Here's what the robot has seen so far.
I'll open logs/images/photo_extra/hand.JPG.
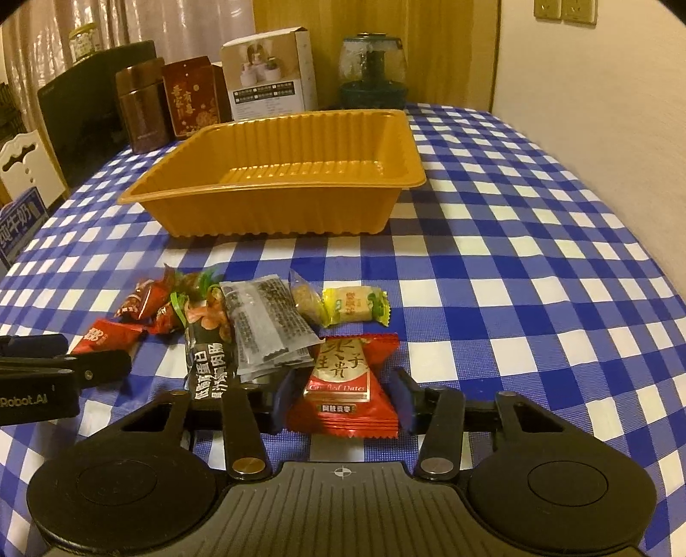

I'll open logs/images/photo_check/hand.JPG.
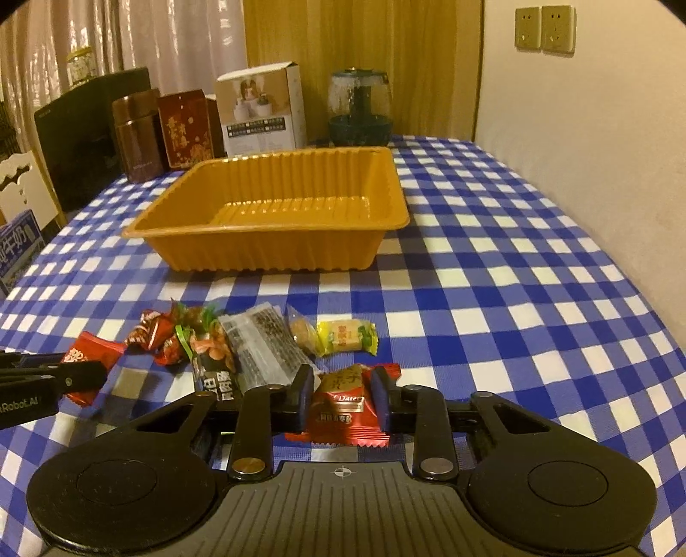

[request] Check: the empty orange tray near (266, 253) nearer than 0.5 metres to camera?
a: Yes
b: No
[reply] a: Yes
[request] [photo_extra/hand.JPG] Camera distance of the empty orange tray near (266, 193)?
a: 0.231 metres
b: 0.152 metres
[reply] a: 0.231 metres
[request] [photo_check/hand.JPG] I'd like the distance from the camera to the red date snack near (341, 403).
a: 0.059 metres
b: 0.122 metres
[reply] b: 0.122 metres
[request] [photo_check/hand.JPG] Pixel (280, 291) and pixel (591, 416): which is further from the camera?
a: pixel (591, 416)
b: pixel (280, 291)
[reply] b: pixel (280, 291)
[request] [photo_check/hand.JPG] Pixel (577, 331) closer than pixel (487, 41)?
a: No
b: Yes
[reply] b: Yes
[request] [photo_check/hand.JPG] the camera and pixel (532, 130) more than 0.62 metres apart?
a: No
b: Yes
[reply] a: No
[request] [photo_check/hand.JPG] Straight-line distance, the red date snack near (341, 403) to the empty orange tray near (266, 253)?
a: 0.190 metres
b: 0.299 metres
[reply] a: 0.190 metres
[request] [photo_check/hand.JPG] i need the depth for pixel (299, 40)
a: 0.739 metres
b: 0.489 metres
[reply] b: 0.489 metres
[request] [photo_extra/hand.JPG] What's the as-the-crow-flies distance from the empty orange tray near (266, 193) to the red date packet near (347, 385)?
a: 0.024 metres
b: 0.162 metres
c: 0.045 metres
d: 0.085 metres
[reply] b: 0.162 metres
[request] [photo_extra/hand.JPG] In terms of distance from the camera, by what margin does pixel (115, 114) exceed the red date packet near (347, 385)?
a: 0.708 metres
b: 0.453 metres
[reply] b: 0.453 metres
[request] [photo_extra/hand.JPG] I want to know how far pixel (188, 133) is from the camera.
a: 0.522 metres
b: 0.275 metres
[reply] a: 0.522 metres
